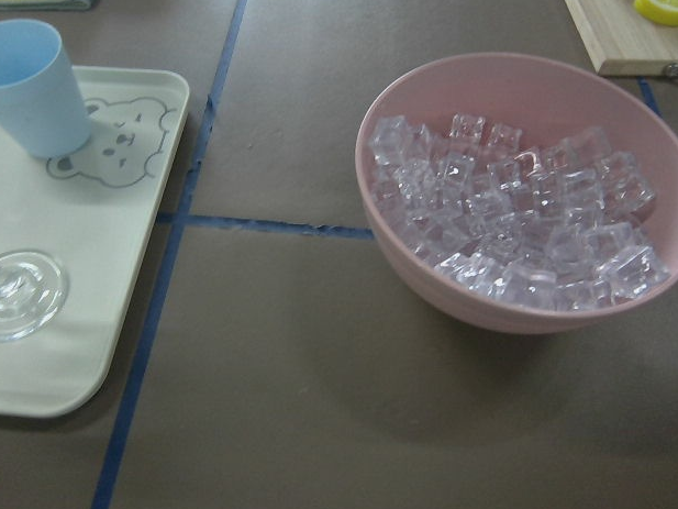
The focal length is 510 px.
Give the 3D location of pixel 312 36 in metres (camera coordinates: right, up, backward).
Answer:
(-0.026, 0.218, -0.512)

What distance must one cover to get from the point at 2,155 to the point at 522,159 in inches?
16.16

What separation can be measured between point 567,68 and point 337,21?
0.26 metres

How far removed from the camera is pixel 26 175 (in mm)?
409

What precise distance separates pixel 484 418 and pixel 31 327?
30.3cm

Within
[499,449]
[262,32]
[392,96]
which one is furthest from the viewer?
[262,32]

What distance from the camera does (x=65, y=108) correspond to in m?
0.39

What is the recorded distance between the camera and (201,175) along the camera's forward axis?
0.42 m

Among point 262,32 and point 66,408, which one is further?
point 262,32

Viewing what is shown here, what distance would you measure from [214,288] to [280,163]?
12.4cm

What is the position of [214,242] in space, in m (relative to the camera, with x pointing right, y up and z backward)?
(-0.093, 0.009, -0.383)

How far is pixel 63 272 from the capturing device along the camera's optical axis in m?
0.36

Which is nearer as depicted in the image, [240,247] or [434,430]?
[434,430]

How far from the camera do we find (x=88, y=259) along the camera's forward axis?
36.9 cm

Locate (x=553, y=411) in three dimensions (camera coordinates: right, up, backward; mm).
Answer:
(135, -99, -323)

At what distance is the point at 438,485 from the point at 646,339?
0.18m

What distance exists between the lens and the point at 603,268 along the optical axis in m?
0.30

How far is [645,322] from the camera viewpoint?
0.36 m

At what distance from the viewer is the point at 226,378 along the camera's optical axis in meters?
0.33

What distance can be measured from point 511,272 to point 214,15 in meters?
0.41

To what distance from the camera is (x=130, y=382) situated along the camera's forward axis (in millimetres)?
326

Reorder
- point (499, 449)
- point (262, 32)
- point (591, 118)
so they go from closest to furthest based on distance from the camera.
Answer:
point (499, 449)
point (591, 118)
point (262, 32)

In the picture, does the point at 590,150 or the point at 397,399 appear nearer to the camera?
the point at 397,399
